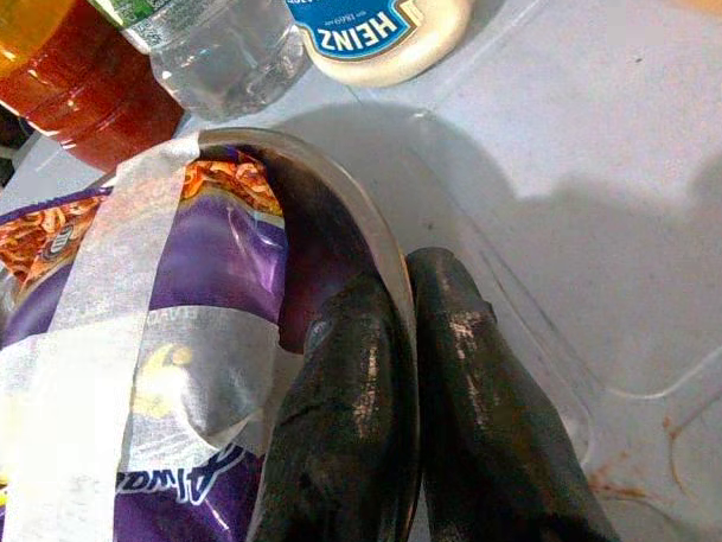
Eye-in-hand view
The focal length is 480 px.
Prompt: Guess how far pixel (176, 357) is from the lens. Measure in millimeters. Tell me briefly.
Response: The camera sees pixel (176, 357) at a depth of 100 millimeters.

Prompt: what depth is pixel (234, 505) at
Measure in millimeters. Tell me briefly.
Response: Pixel (234, 505) appears at a camera distance of 95 millimeters.

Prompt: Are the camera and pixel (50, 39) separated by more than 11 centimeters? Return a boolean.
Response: True

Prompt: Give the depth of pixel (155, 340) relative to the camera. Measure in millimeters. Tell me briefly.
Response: The range from the camera to pixel (155, 340) is 103 millimeters.

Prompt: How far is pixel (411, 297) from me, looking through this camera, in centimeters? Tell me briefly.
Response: Pixel (411, 297) has a depth from the camera of 8.5 centimeters.

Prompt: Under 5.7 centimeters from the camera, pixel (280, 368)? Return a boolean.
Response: False

